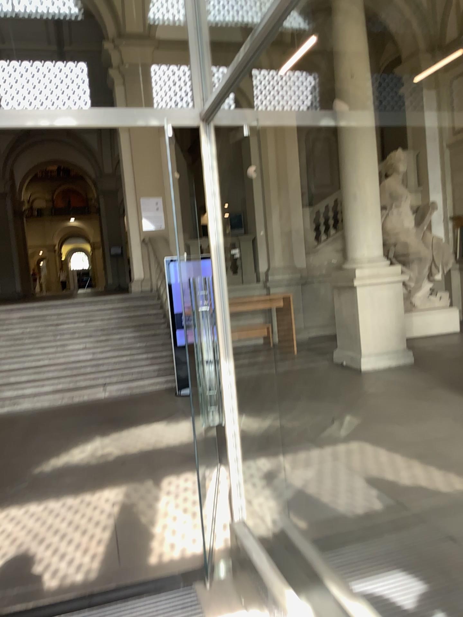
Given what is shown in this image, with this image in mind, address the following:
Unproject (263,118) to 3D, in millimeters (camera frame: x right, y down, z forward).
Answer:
(158, -894, 2494)

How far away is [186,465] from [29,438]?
1756mm

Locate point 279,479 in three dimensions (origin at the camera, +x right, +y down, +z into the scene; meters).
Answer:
(0.36, 1.31, 3.78)

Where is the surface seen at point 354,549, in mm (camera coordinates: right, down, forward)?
(664, 1328, 2744)

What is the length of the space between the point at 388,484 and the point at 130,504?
178cm

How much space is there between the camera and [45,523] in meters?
3.33

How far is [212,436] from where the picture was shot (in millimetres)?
4977

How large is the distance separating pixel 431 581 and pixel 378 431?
2.20m

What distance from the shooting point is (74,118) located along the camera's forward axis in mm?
2443

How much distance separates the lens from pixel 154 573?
2.69 meters

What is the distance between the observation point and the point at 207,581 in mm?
2652

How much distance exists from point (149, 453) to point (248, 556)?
2534mm

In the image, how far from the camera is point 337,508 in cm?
324

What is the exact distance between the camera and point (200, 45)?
8.38 feet

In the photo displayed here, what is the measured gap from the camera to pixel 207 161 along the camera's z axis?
2.56 meters

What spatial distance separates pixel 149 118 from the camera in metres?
2.48
